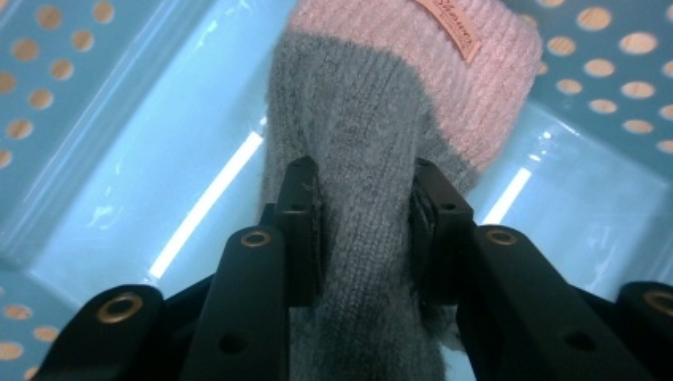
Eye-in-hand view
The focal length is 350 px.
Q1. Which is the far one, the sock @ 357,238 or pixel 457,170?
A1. pixel 457,170

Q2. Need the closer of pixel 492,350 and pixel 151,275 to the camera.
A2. pixel 492,350

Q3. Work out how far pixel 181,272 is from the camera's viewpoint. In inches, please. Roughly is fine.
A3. 6 inches

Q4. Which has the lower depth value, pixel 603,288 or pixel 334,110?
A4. pixel 334,110

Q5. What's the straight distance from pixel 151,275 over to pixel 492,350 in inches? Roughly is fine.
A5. 6 inches

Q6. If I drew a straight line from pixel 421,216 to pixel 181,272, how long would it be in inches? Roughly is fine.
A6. 5 inches

